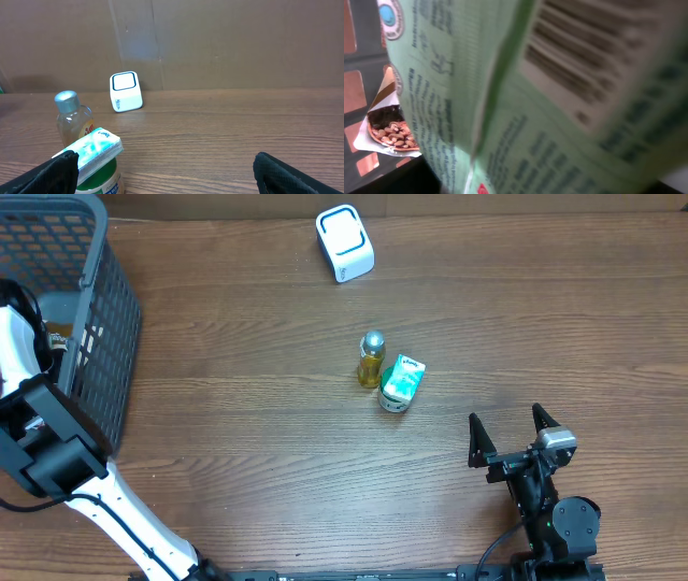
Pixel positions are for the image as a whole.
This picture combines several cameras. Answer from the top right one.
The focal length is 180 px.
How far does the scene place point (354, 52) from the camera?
80 millimetres

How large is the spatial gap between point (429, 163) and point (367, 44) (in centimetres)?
6.5

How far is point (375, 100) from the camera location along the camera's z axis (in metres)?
0.10

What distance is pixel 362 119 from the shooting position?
4.08 inches

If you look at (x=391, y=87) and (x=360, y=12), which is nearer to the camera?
(x=360, y=12)

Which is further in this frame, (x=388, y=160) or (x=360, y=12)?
(x=388, y=160)

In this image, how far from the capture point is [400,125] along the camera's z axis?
115 millimetres

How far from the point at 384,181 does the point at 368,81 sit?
6.0cm

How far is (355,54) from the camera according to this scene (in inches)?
3.20

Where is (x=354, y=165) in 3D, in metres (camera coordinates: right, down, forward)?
(-0.111, 0.047, 0.119)

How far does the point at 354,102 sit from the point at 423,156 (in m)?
0.06

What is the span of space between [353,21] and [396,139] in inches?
2.92

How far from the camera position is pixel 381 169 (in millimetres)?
143

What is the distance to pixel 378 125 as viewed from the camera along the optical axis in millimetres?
109

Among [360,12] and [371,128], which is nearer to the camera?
[360,12]

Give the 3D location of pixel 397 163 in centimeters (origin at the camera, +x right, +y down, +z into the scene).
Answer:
(-10.6, 5.9, 15.4)

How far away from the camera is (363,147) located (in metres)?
0.11
